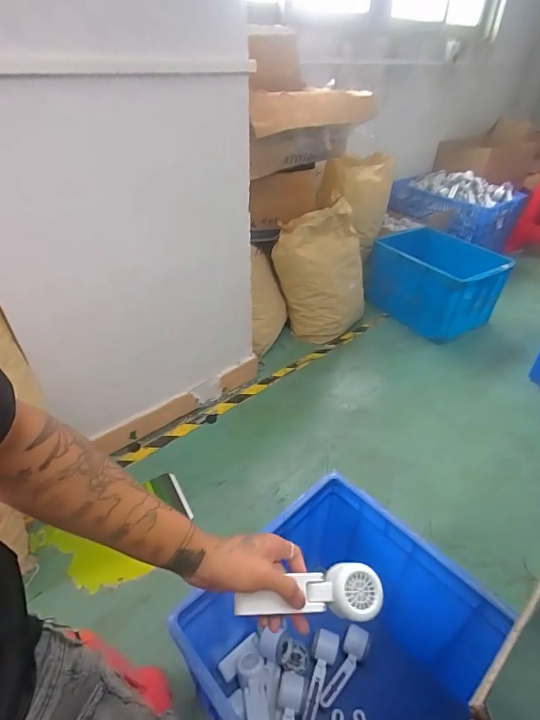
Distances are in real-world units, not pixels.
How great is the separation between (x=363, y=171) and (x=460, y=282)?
68.8 centimetres

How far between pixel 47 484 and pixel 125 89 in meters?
0.787

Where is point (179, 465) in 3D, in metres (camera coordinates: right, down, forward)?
(-0.296, 0.346, 1.289)

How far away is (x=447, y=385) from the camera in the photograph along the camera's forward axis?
5.351ft

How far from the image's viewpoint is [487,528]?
43.58 inches

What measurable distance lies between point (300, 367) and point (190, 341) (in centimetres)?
50.8

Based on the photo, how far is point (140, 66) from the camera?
87.9 cm

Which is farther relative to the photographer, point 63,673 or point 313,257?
point 313,257

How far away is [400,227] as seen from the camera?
7.995 feet

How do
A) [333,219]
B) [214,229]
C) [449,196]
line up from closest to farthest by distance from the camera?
[214,229]
[333,219]
[449,196]

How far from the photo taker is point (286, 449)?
1.364 m

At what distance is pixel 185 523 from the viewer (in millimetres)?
432

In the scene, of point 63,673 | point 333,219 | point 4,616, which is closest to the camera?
point 4,616

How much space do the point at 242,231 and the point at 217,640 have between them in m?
1.112

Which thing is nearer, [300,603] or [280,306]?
[300,603]

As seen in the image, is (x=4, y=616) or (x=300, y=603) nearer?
(x=4, y=616)

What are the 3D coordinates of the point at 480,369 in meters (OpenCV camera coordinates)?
(0.920, 0.042, 1.720)

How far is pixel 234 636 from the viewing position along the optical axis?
0.882 metres

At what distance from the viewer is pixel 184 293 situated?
1341 millimetres

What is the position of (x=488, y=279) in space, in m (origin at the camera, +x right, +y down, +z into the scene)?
(0.970, -0.359, 1.745)

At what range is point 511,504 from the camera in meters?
1.172

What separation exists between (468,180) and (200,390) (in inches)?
82.19

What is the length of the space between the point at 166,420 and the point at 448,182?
2251mm
